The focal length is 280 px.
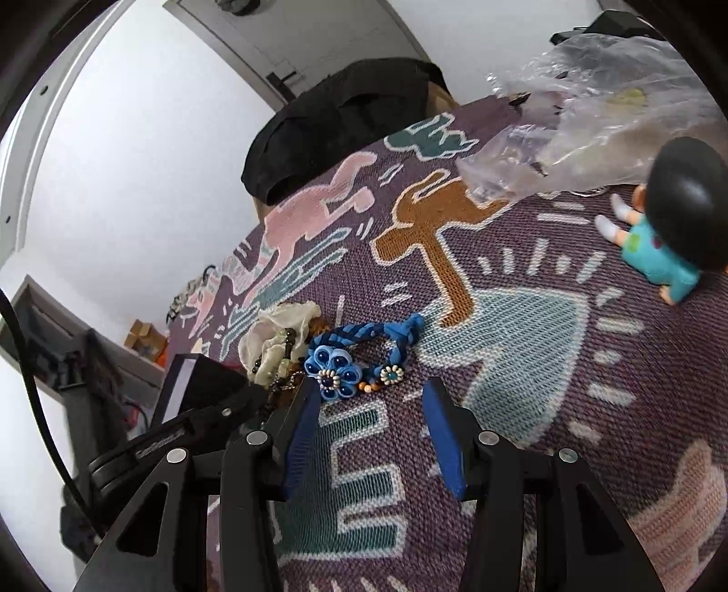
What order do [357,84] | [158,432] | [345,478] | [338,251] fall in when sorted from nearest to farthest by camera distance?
[158,432] → [345,478] → [338,251] → [357,84]

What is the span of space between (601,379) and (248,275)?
0.46 meters

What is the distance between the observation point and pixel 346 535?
0.422 ft

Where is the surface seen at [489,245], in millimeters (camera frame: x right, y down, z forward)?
(88, -50, 188)

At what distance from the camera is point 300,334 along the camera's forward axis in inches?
8.57

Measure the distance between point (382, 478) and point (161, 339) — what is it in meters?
2.75

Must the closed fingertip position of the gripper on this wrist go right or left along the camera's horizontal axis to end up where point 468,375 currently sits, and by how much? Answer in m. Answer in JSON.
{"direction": "right", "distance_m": 0.055}

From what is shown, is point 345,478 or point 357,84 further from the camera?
point 357,84

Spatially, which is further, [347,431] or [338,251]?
[338,251]

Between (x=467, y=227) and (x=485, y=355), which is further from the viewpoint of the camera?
(x=467, y=227)

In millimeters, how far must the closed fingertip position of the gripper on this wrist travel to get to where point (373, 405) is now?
50

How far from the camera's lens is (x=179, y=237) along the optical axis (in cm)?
154.4

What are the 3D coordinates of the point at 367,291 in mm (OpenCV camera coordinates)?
(-1, -18, 236)

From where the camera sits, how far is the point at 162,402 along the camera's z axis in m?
0.27

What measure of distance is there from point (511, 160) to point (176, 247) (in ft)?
6.73

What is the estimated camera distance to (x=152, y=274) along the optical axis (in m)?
1.67

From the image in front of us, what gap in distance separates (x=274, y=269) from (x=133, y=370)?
9.352ft

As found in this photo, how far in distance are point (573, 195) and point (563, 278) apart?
0.278 ft

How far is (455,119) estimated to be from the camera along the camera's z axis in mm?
304

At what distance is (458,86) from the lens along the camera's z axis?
105.4 centimetres

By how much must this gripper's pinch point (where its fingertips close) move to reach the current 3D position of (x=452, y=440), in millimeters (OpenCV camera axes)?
(27, 6, -46)

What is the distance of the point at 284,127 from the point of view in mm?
496

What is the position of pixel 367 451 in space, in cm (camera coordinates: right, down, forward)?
(0.0, 8.4, 15.8)

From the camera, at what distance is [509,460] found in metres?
0.07

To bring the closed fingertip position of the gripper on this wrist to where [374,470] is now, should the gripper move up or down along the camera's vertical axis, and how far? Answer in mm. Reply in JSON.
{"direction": "down", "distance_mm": 56}

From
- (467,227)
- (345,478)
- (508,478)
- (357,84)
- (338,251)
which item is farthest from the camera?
(357,84)

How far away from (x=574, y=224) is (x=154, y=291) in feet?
8.15
